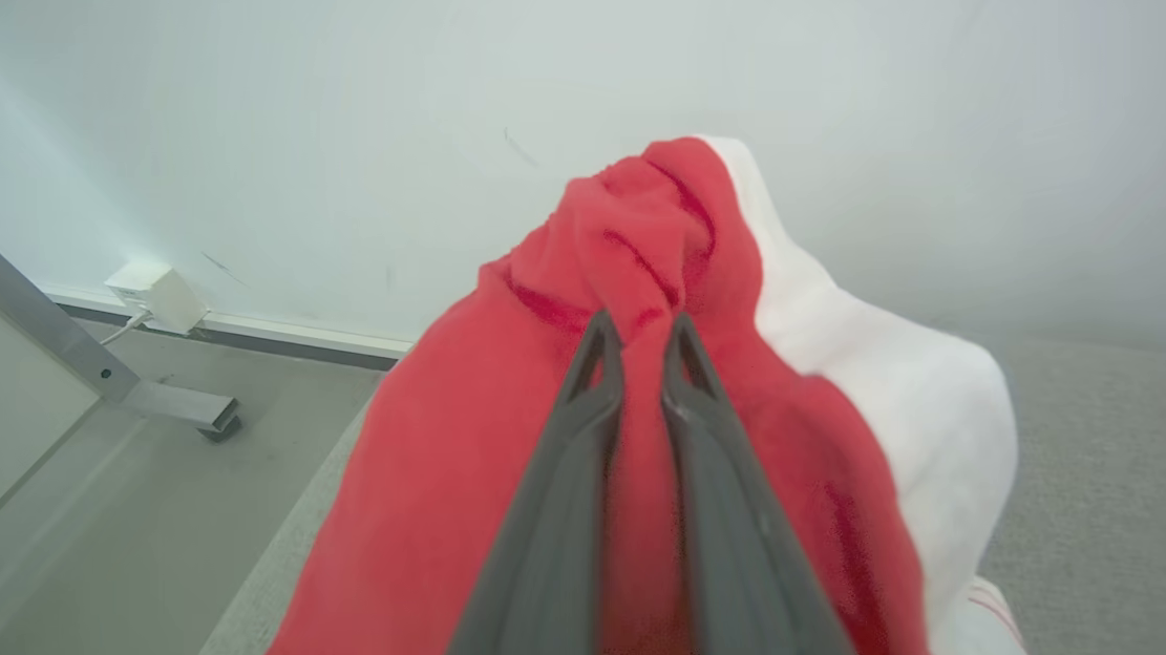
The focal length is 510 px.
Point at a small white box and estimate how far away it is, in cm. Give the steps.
Position in the image: (146, 284)
Edge pixels: (127, 264), (190, 328)
Size in the image = √((190 − 127)² + (328 − 264)²) = 90 px
Physical size ≈ 10.1 cm
Distance from the camera = focal length × physical size / size in the image = 510 × 10.1 / 90 = 57.2 cm
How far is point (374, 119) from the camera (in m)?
0.396
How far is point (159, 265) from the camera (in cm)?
56.7
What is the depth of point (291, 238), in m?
0.499
